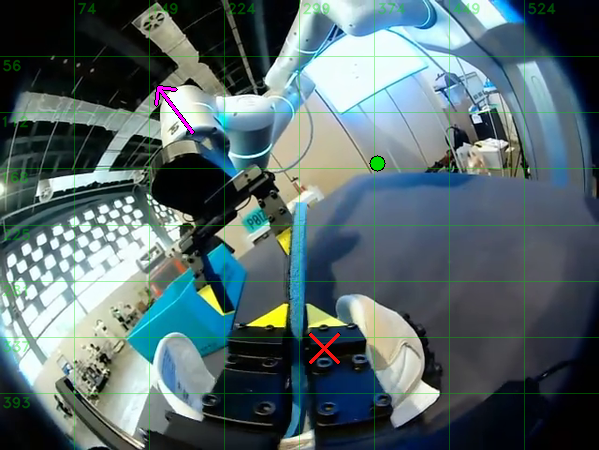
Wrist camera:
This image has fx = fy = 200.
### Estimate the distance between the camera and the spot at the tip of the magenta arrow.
2.52 m.

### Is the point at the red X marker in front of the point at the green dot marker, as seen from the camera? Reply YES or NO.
YES.

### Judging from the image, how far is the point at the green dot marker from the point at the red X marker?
2.32 m.

